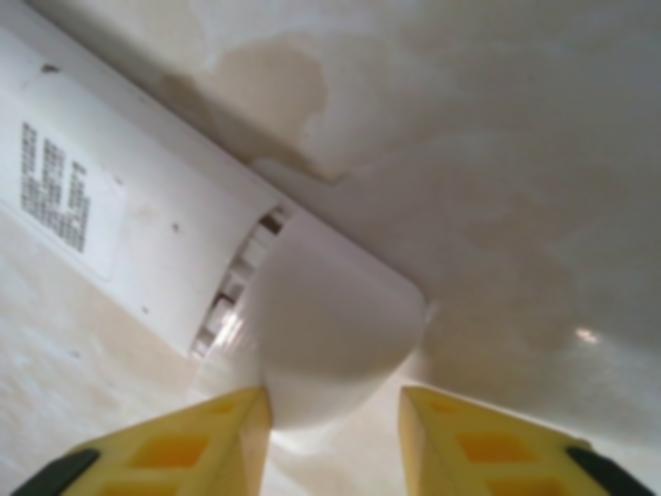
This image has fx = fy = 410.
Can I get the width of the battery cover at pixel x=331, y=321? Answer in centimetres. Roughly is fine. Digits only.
4

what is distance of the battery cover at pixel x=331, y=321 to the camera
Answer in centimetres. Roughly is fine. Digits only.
8

